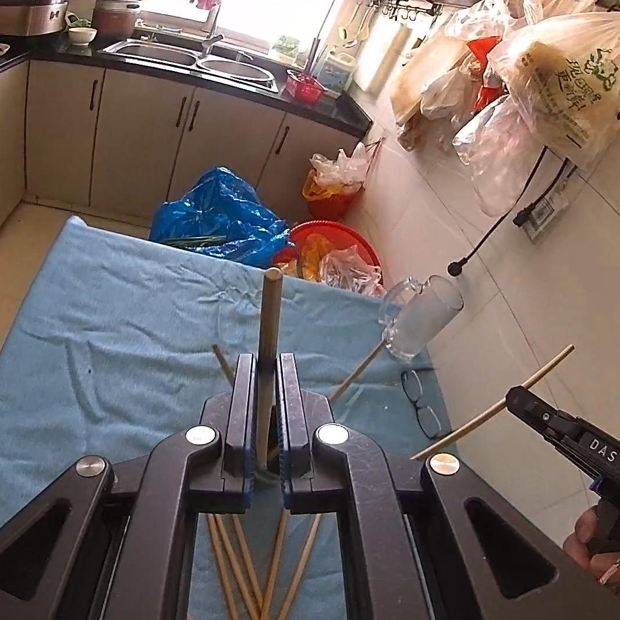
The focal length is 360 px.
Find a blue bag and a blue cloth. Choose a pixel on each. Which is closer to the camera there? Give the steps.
Blue bag: pixel (222, 221), depth ~ 90.7 cm
Blue cloth: pixel (106, 365), depth ~ 40.5 cm
Depths: 40.5 < 90.7
Closer to the camera: blue cloth
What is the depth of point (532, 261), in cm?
56.3
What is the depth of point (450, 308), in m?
0.523
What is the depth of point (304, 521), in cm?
35.1
